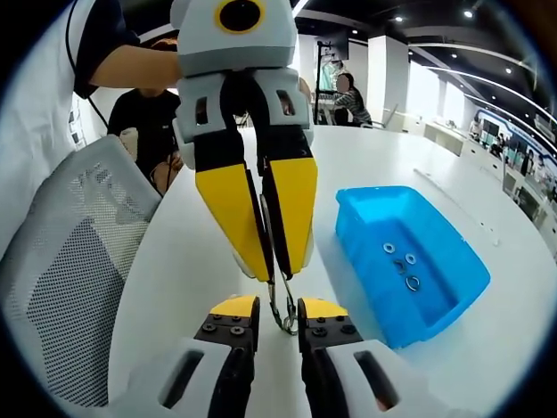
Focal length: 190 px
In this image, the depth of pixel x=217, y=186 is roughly 7 centimeters.
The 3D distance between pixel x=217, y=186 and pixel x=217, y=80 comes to 8 centimeters.
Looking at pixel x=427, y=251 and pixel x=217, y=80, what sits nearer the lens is pixel x=217, y=80.
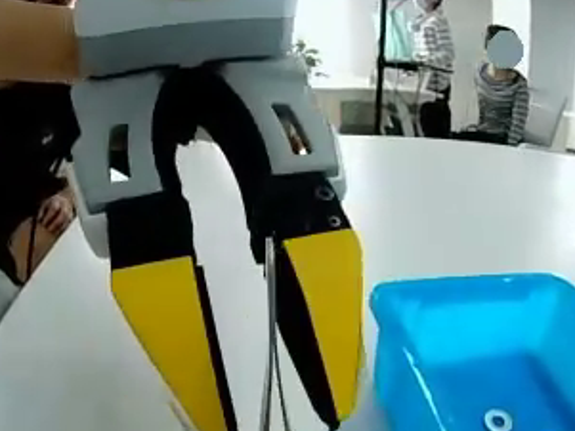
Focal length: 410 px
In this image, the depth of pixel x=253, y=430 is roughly 16 centimeters.
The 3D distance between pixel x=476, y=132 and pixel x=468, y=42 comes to 233 centimeters.
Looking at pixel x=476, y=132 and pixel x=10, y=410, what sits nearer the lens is pixel x=10, y=410.
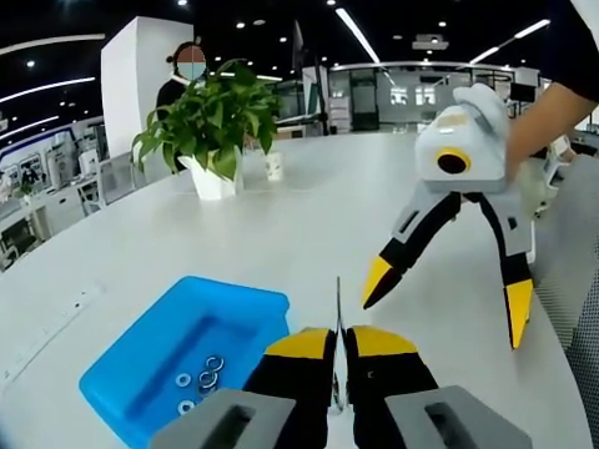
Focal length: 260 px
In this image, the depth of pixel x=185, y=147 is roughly 52 centimeters.
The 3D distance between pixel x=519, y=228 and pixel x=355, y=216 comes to 32 centimeters.
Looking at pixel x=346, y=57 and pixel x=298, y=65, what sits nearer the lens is pixel x=298, y=65.
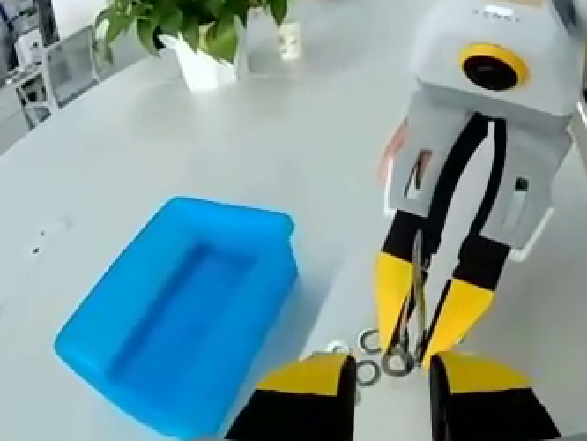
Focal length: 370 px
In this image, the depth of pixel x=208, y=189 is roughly 41 centimeters.
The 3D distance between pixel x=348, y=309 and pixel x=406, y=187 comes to 12 centimeters.
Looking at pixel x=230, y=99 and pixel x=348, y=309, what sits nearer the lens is pixel x=348, y=309.
